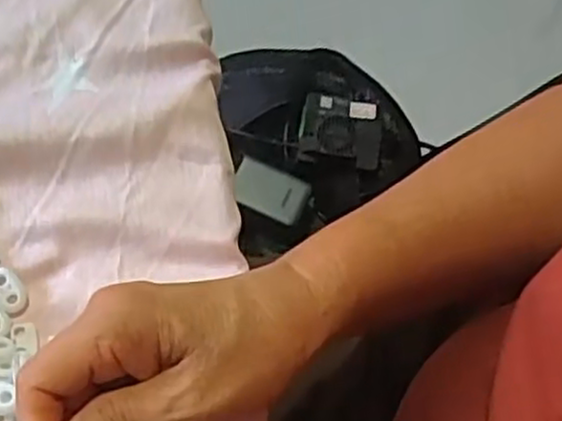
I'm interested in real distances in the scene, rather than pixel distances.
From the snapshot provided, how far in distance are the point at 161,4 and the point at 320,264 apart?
0.178 metres

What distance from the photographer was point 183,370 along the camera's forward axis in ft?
0.858

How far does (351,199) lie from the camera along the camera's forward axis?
0.732 m

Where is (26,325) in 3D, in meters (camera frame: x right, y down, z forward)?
(-0.120, 0.053, 0.323)

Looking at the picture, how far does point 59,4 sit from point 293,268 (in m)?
0.204

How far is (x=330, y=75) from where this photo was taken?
2.534 ft

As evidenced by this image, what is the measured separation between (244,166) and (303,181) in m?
0.059

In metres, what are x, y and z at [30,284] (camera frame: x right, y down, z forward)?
(-0.121, 0.035, 0.333)

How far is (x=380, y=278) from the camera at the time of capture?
0.311 m

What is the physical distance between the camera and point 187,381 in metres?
0.261

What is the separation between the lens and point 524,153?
358 mm

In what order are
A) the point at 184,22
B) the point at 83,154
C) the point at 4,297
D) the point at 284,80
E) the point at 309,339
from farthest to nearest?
the point at 284,80, the point at 184,22, the point at 83,154, the point at 4,297, the point at 309,339

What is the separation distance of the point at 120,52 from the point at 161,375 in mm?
190

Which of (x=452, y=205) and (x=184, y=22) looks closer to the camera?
(x=452, y=205)

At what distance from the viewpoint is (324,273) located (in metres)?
0.303

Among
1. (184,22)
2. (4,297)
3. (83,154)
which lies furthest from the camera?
(184,22)

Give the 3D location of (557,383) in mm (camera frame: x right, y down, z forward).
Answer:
(99, 64, 275)

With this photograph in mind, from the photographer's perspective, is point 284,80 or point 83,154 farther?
point 284,80

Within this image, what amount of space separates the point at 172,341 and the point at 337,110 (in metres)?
0.500

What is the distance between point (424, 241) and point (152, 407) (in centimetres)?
13.7

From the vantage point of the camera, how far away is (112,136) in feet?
1.192

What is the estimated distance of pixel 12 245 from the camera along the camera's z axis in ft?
1.114

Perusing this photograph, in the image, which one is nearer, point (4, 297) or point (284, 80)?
point (4, 297)
